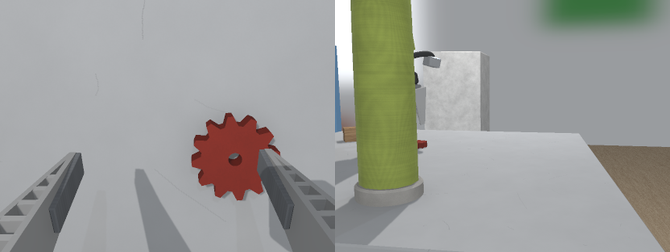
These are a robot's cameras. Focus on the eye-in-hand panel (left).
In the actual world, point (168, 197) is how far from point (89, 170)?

Just about 56 millimetres.

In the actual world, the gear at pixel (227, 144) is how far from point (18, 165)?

Just about 143 millimetres.

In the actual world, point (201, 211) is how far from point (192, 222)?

Just about 10 millimetres.

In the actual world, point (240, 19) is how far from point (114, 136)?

Just about 107 millimetres.

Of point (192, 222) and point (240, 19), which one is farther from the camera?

Point (192, 222) sits farther back.

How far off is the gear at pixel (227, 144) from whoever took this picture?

Approximately 184 millimetres.

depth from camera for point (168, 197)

209 millimetres.

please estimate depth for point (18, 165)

Roughly 213 millimetres.

